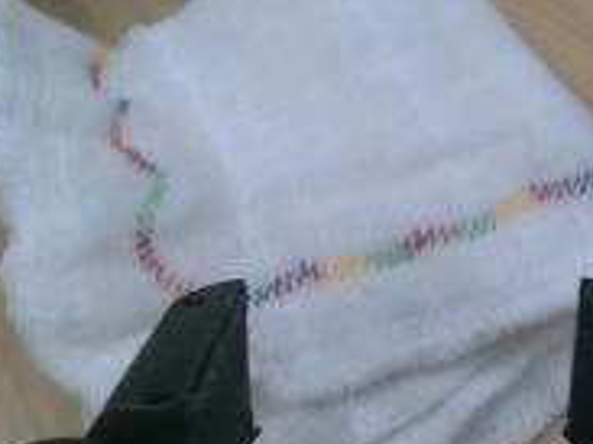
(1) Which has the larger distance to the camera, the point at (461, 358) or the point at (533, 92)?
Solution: The point at (533, 92)
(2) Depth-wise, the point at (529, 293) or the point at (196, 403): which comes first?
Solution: The point at (196, 403)
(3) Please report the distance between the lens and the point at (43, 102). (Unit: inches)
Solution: Approximately 6.4 inches
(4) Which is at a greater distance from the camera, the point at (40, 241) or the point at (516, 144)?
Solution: The point at (516, 144)
